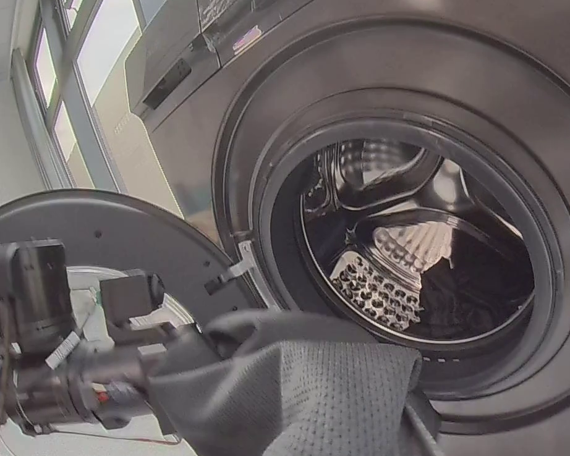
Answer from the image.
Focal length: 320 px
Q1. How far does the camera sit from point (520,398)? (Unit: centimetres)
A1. 24.4

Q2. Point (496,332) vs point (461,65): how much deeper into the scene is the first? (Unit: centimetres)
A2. 13.6

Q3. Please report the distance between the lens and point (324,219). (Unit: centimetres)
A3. 62.6

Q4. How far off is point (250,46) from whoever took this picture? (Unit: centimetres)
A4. 26.9

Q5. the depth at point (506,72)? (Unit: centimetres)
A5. 15.3

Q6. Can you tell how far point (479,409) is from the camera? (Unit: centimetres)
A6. 28.6

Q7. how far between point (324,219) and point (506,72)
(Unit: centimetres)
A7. 48.3

